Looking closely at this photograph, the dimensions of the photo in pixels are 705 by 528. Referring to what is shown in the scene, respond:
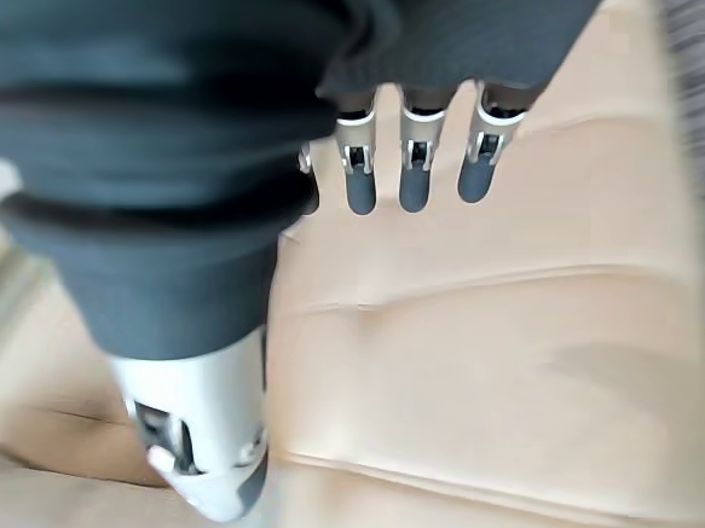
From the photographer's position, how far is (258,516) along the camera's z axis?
42.0 centimetres

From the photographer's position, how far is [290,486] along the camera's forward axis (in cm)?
42.4

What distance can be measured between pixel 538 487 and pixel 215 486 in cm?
29.0

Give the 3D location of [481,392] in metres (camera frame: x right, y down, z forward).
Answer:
(0.117, 0.116, 0.342)

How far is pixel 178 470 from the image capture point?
73 mm

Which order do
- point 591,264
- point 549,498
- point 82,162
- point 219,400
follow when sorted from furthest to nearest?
point 591,264 > point 549,498 > point 219,400 > point 82,162

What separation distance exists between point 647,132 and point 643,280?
179 mm

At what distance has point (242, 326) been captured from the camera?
0.06 metres

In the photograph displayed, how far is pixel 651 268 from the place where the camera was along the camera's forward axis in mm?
333

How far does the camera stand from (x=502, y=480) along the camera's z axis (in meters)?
0.30

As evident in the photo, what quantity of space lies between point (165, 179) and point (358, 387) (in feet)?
1.37

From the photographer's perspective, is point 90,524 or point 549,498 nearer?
point 549,498

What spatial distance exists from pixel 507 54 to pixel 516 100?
53 mm

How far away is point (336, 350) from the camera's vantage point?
19.09 inches

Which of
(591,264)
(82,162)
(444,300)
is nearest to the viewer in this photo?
(82,162)

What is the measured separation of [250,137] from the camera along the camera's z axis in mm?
49

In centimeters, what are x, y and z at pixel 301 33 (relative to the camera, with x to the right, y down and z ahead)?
(-0.6, -2.9, 5.0)

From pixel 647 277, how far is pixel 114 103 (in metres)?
0.40

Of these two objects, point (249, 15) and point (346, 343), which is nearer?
point (249, 15)

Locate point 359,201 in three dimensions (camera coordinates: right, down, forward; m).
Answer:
(0.004, -0.031, 0.188)

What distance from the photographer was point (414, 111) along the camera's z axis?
5.47 inches

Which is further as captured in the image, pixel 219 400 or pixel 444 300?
pixel 444 300
